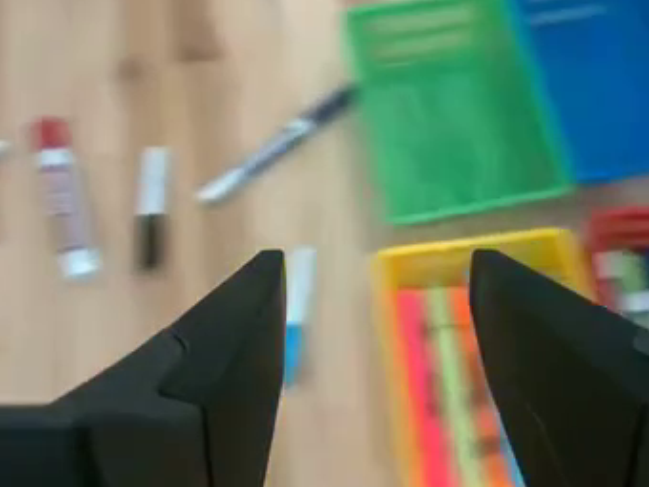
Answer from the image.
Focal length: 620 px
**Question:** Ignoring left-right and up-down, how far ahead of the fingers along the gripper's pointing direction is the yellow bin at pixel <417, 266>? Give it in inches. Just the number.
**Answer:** 8.9

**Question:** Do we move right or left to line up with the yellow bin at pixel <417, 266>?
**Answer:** right

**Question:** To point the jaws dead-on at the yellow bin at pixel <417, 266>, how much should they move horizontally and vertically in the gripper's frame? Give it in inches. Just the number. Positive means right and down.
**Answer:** (1.8, 5.1)

